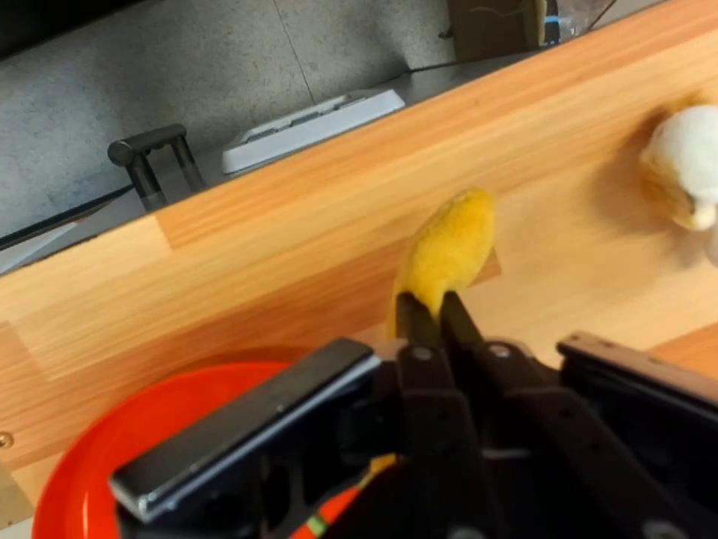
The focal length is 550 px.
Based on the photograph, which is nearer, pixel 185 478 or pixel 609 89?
pixel 185 478

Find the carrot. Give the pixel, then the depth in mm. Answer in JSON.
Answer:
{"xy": [450, 243], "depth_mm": 168}

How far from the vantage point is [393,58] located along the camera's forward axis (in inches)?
30.07

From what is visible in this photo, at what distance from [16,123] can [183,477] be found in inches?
31.37

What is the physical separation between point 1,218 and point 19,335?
663 mm

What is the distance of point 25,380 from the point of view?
0.217m

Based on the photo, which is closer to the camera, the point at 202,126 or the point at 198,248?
the point at 198,248

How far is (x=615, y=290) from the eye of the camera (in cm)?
23.8

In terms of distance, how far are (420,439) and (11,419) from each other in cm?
20.5

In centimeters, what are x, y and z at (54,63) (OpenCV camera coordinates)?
(-39.6, -26.8, 70.1)

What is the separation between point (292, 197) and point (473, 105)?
76 millimetres

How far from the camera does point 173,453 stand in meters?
0.092

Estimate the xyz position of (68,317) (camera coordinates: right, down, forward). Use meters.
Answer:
(-0.114, 0.019, 0.211)

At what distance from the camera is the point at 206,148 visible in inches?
29.99

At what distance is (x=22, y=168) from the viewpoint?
0.736 meters

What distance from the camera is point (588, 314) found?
240 mm

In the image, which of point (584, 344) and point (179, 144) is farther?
point (179, 144)

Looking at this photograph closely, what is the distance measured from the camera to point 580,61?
0.206 m
